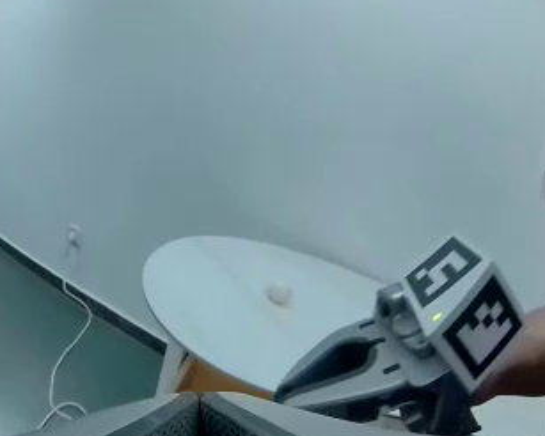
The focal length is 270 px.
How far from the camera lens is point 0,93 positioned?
42.25 inches

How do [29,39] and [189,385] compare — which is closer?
[189,385]

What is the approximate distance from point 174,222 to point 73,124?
710mm

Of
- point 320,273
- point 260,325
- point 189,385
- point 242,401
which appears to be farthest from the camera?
point 320,273

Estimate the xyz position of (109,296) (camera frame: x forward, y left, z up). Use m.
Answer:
(1.132, 0.807, -0.388)

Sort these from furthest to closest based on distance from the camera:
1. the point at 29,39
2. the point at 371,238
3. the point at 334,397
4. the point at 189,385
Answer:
1. the point at 29,39
2. the point at 371,238
3. the point at 189,385
4. the point at 334,397

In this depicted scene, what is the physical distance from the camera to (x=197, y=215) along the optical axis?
0.97 m

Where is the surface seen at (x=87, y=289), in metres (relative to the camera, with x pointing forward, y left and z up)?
(1.158, 0.966, -0.367)

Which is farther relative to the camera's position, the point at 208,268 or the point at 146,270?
the point at 208,268

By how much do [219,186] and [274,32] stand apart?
54.6cm

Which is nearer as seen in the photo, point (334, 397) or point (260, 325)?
point (334, 397)

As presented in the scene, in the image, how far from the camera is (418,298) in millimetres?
189

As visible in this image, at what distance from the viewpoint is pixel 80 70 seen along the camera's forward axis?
967mm

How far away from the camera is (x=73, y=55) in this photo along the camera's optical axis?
37.85 inches

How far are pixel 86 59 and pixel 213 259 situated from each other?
112.8 centimetres

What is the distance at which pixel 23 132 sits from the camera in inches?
42.60

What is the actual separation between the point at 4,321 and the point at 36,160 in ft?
2.94

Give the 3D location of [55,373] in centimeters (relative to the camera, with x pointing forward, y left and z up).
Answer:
(74.1, 86.3, -63.4)

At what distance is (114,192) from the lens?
3.367 ft

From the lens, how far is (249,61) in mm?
855

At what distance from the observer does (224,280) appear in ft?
1.72

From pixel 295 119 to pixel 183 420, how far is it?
2.884 ft

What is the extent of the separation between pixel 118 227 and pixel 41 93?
34.38 inches
